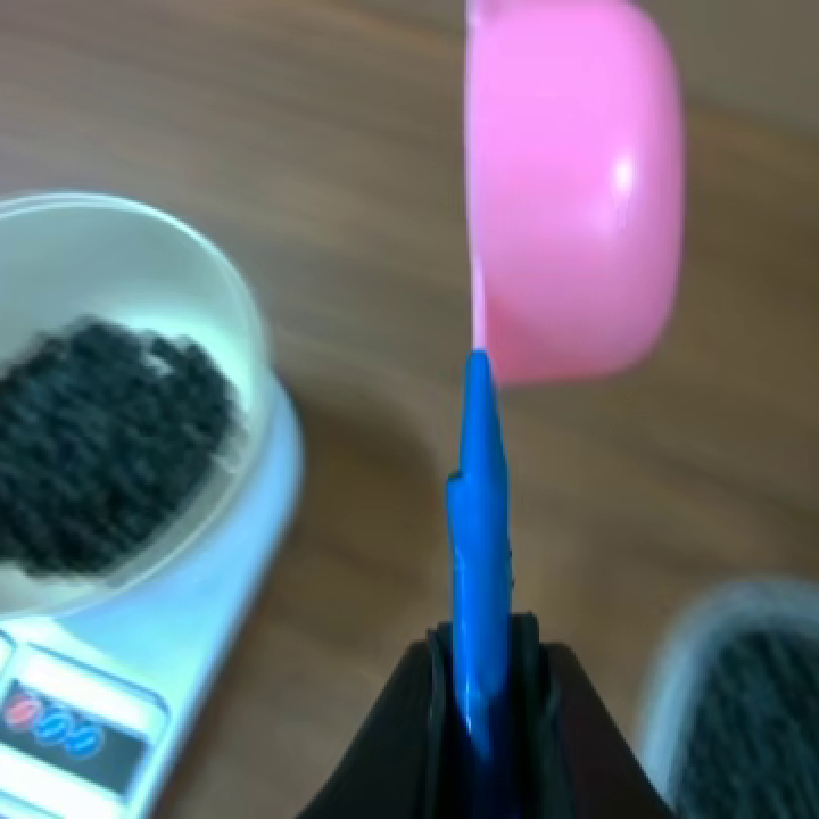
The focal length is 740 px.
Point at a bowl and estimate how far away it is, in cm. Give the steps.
Position in the image: (44, 260)
Opposite edges: (26, 196), (26, 615)
Apparent span = 615 - 196 = 419 px
Real span ≈ 16.4 cm
Depth = focal length · real span / apparent span = 740 · 16.4 / 419 = 29.0 cm
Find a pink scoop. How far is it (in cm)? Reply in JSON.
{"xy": [576, 121], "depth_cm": 11.7}
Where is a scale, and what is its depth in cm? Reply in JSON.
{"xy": [30, 713], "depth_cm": 29.7}
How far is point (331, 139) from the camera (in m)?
0.441
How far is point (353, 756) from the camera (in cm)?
6.5
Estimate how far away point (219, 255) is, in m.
0.283
